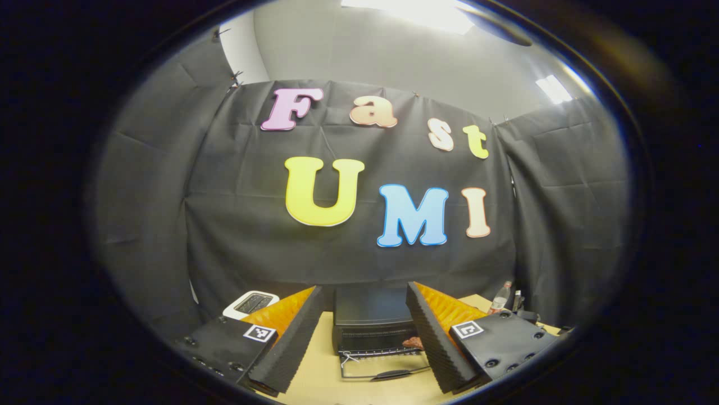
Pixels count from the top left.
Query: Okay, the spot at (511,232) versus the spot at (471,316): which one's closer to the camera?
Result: spot at (471,316)
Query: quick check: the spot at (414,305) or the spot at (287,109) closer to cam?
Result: spot at (414,305)
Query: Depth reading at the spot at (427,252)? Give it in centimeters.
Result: 79.7
